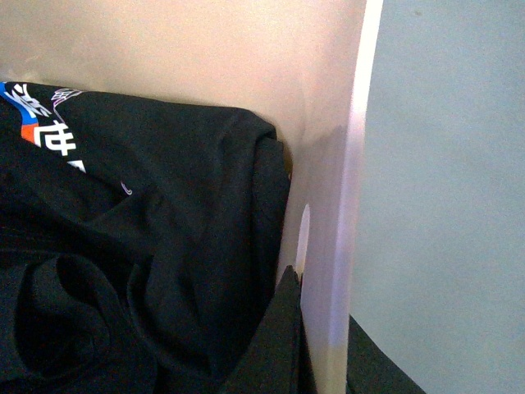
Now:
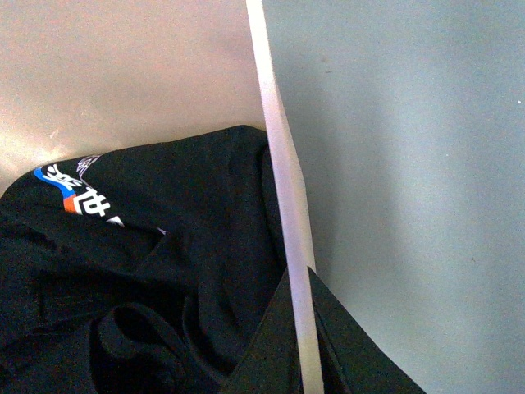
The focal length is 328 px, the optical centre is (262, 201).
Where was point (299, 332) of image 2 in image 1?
on the gripper
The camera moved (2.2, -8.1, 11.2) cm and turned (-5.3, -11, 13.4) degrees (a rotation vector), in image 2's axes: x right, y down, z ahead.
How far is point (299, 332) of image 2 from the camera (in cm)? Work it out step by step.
Match in image 1: it moves with the camera, so can't triangulate
Estimated depth ≈ 7.3 cm
